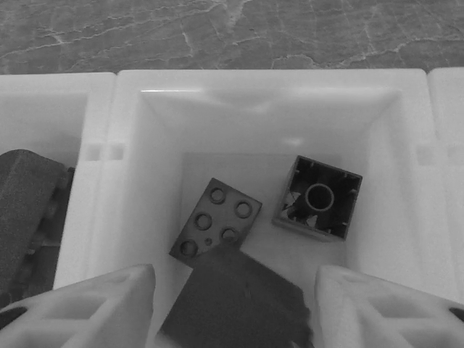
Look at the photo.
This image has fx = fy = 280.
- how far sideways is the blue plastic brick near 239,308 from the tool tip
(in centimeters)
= right by 0.1
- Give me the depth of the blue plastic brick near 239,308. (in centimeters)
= 9.3
